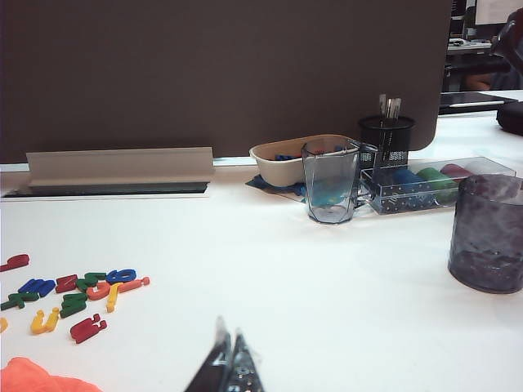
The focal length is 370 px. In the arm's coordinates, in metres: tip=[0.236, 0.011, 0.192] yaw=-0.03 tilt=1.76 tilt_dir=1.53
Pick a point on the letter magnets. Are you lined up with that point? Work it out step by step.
Letter magnets: pixel (78, 297)
Spot straight below the gripper: below the picture
Error right in the picture ≈ -0.199 m
Error up in the picture ≈ 0.244 m
Picture right, in the arm's axes = (cos(yaw), sin(yaw)) = (cos(-0.03), sin(-0.03)) = (1.000, -0.030)
Picture up, in the arm's axes = (-sin(yaw), cos(yaw)) = (0.030, 1.000)
Move = error right * picture right + error up * picture up = -0.199 * (1.000, -0.030) + 0.244 * (0.030, 1.000) = (-0.192, 0.250) m
Goal = tip + move = (0.236, 0.011) + (-0.192, 0.250) = (0.044, 0.261) m
Distance to move = sqrt((-0.192)^2 + 0.250^2) = 0.315 m
Lined up (within 0.02 m)? 0.315 >= 0.02, so no
